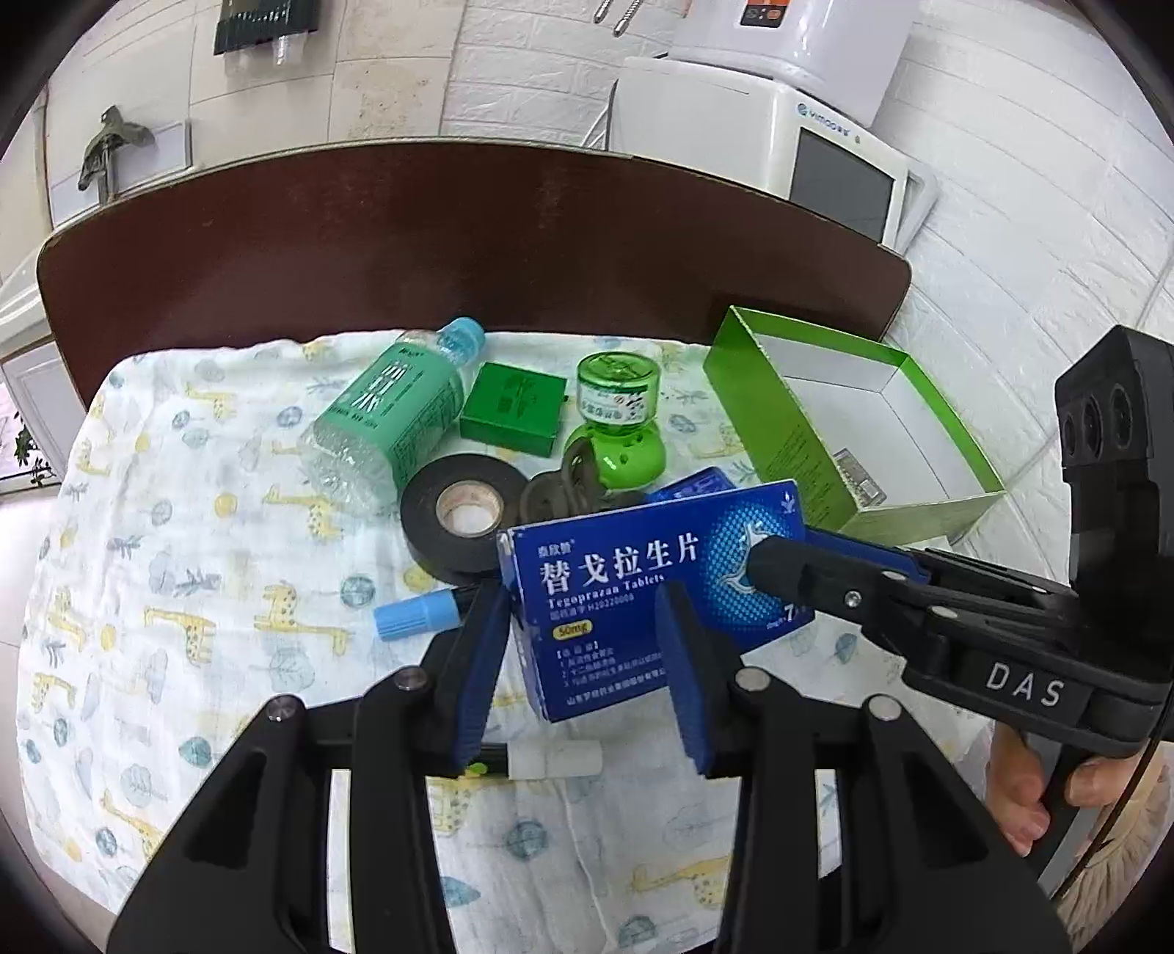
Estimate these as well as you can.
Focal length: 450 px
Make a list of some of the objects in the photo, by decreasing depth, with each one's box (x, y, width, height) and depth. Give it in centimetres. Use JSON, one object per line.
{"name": "green open box", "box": [704, 307, 300, 238], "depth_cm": 38.7}
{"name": "white microwave", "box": [608, 57, 330, 196], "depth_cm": 28.2}
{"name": "small green box", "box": [459, 363, 107, 93], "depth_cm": 27.6}
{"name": "black tape roll", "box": [401, 454, 126, 132], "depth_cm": 23.4}
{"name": "green plastic bottle", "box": [567, 351, 99, 139], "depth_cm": 22.2}
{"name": "green plastic bottle", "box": [299, 317, 186, 200], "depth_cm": 19.4}

